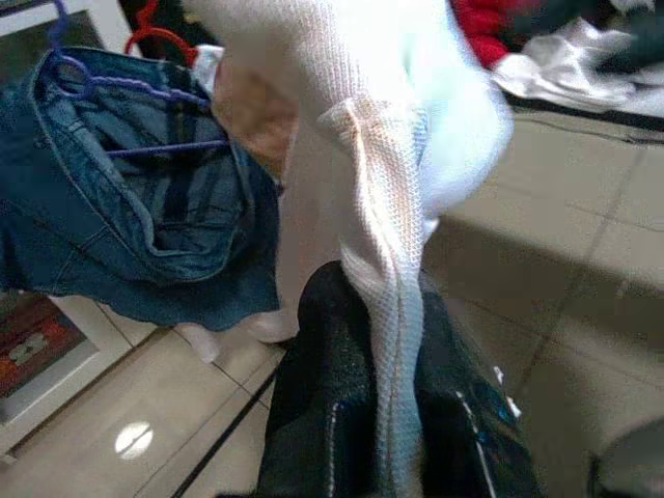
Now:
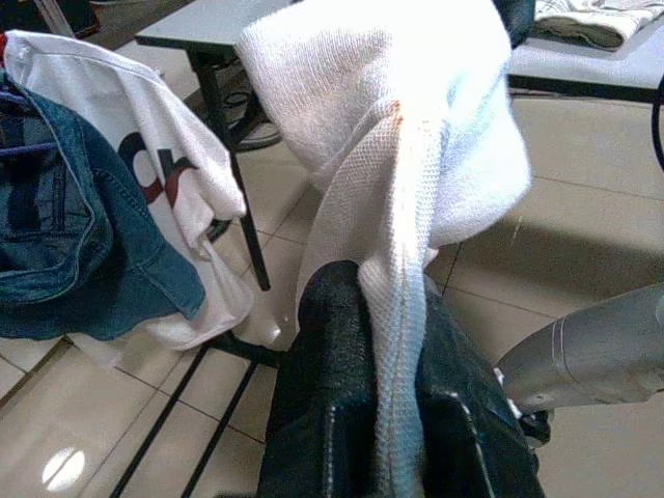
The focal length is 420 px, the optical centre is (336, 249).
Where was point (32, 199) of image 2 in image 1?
[185, 192]
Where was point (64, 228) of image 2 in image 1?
[204, 221]
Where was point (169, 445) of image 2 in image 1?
[245, 443]
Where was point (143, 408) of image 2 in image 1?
[226, 401]
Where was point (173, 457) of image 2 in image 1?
[248, 455]
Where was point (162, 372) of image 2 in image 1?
[247, 370]
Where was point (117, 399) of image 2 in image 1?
[204, 388]
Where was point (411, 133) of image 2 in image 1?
moved
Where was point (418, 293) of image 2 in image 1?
on the gripper
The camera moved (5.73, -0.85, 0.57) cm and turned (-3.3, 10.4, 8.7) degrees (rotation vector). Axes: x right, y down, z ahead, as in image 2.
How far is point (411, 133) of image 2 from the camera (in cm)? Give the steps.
In image 1: it moved, so can't triangulate
Depth by eye ≈ 7.5 cm
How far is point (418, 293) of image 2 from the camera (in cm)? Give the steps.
In image 1: it moves with the camera, so can't triangulate
Depth by eye ≈ 6.3 cm
